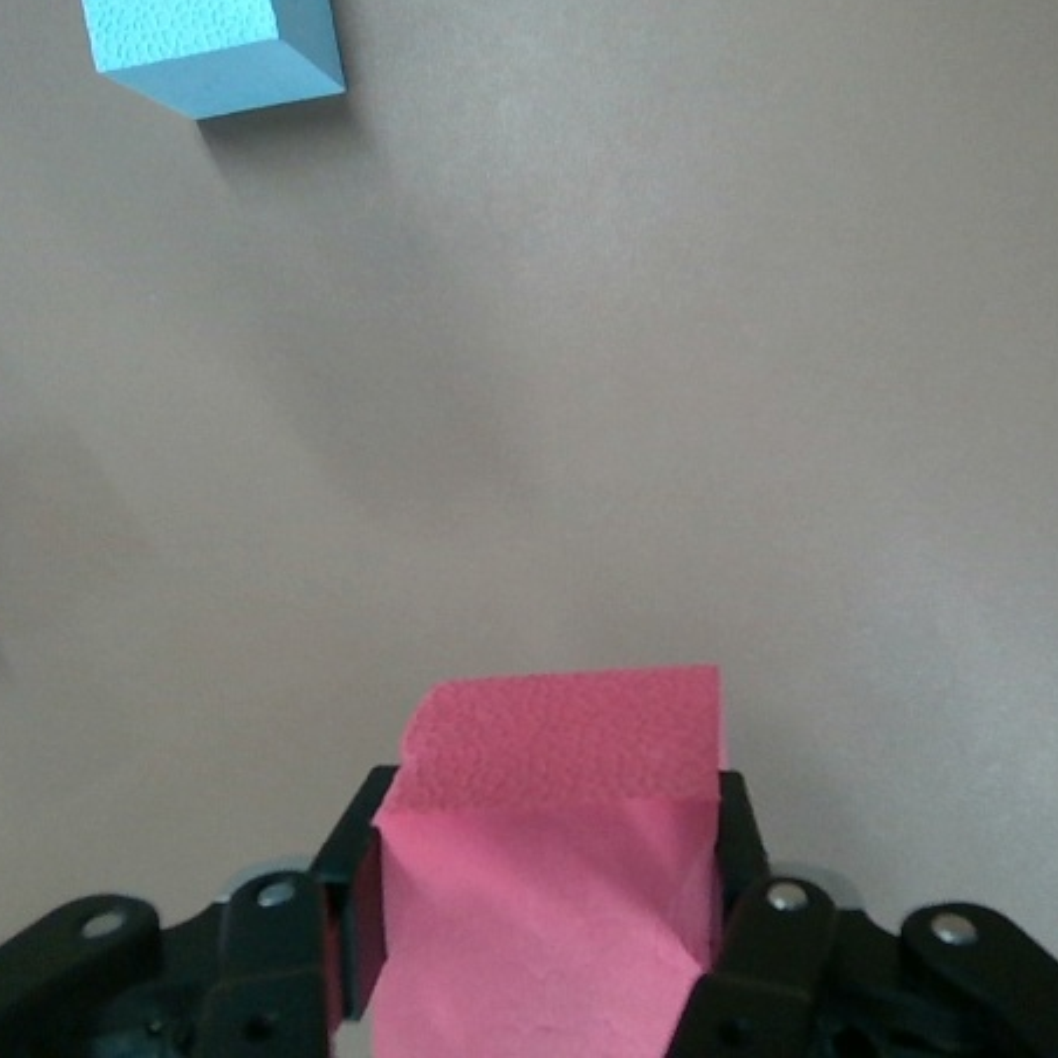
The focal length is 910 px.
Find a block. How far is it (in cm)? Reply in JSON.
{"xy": [211, 22], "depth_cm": 27.4}
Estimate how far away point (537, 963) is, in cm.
14.2
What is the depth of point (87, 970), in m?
0.099
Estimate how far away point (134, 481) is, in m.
0.359
